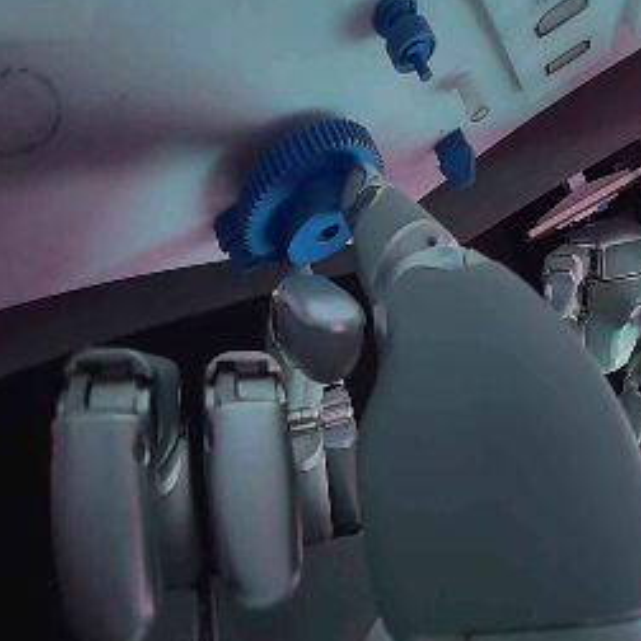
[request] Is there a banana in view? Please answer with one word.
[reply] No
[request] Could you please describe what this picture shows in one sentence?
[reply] A grey robotic hand is touching a blue toothed gear at the edge of a pale surface, with a few smaller blue parts nearby and part of another robotic hand at the right.
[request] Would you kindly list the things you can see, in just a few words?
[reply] Robotic hands, blue gear, small blue parts, pale surface
[request] Let me know the depth of point [525, 130]. (in cm)
[reply] 20.8 cm
